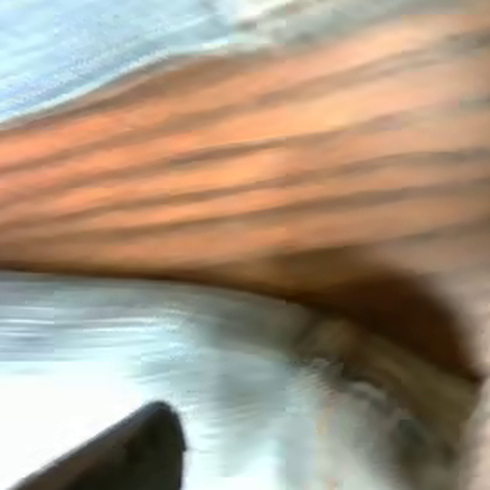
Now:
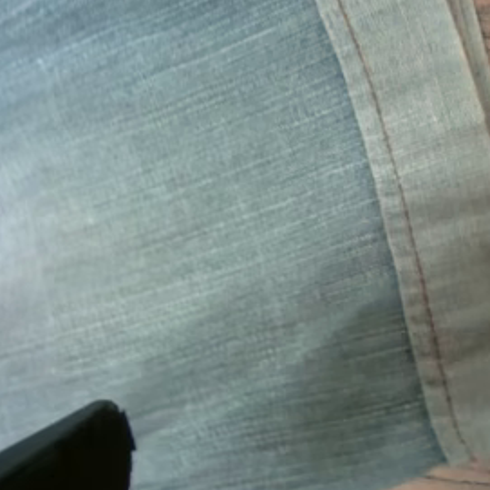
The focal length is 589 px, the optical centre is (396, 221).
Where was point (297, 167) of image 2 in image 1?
out of view
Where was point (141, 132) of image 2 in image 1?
out of view
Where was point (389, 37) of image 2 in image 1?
out of view
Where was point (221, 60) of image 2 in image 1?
out of view
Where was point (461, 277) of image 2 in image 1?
out of view
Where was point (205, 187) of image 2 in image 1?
out of view
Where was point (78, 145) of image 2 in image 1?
out of view
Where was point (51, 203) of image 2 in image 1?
out of view
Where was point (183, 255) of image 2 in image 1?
out of view
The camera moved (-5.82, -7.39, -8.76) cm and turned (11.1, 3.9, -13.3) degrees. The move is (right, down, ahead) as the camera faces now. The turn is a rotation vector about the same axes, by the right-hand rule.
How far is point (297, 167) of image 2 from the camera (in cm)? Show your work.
Same point in image 1: out of view, so can't triangulate
Depth by eye ≈ 19.5 cm
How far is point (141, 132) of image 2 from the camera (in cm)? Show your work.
Same point in image 1: out of view, so can't triangulate
Depth by eye ≈ 20.5 cm
